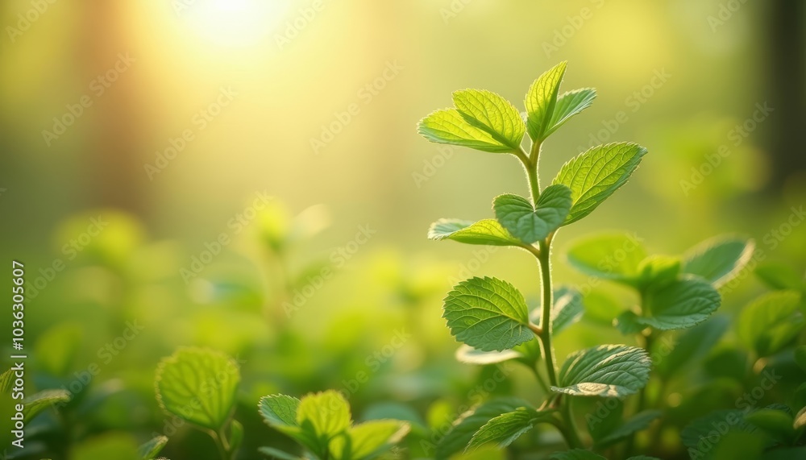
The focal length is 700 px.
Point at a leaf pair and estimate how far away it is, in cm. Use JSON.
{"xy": [552, 200], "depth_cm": 23.4}
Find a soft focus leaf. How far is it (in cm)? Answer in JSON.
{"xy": [198, 386], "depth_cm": 26.8}
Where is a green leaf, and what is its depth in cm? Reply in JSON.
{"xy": [604, 371], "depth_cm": 23.9}
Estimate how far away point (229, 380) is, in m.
0.269
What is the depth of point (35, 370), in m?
0.343
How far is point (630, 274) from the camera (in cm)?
29.3
